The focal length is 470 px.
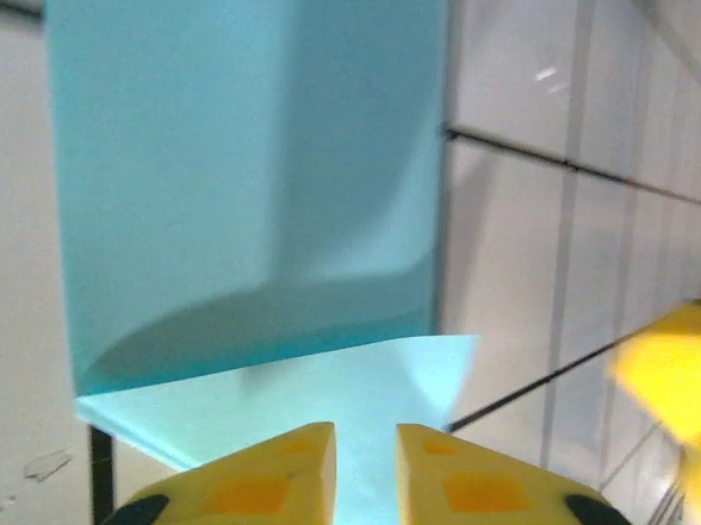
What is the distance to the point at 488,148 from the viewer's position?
0.537 ft

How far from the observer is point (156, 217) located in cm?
8.6

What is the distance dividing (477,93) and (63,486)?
0.151 metres

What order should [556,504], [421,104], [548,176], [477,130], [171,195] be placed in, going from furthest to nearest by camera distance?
[548,176] > [477,130] > [421,104] > [171,195] > [556,504]

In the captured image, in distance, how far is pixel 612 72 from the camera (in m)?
0.242

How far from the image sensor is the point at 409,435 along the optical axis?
8.3cm

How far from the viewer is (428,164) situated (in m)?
0.140

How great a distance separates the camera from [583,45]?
21.3cm

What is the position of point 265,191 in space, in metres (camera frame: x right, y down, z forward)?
(-0.018, -0.015, 0.102)

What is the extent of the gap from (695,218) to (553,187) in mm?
333

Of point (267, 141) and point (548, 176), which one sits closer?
point (267, 141)

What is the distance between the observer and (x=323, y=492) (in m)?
0.069

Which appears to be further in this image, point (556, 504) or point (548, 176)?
point (548, 176)

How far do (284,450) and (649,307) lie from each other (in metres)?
0.358

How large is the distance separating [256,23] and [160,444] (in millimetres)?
86

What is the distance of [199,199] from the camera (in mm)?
92

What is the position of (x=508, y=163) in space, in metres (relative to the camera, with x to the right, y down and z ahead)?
(0.059, -0.037, 0.175)

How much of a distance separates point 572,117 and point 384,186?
0.132 m

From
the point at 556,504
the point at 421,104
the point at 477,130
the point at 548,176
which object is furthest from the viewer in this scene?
the point at 548,176

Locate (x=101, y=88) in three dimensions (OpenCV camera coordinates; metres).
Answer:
(-0.041, -0.029, 0.078)

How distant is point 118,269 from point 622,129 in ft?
0.907

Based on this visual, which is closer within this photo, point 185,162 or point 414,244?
point 185,162

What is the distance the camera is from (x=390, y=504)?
0.141 metres
